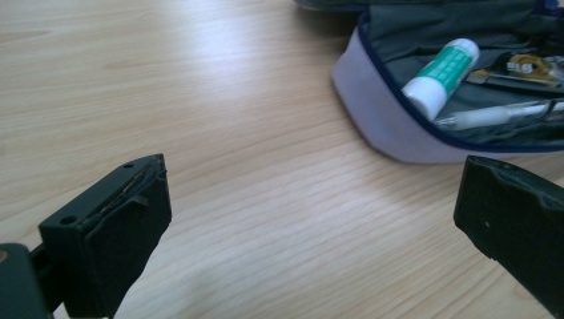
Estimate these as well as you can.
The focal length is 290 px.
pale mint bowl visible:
no
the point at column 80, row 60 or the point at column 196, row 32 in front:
point at column 80, row 60
